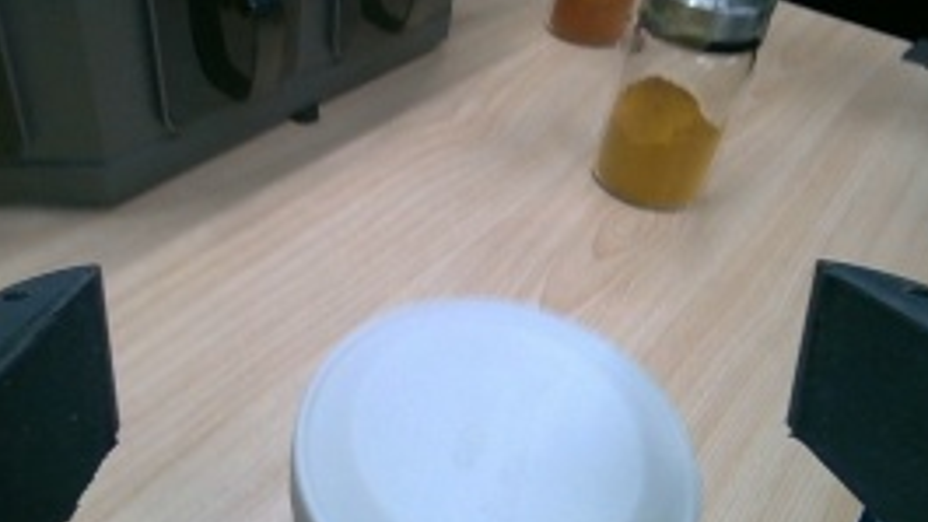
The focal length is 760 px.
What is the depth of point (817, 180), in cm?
43.1
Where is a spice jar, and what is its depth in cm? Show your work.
Location: (709, 5)
Edges: (623, 61), (735, 103)
Apparent size = √((735 - 623)² + (103 - 61)²) = 120 px
Actual size ≈ 5.6 cm
Distance from the camera = focal length · actual size / apparent size = 760 · 5.6 / 120 = 35.5 cm
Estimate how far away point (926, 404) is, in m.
0.078
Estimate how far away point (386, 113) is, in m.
0.451
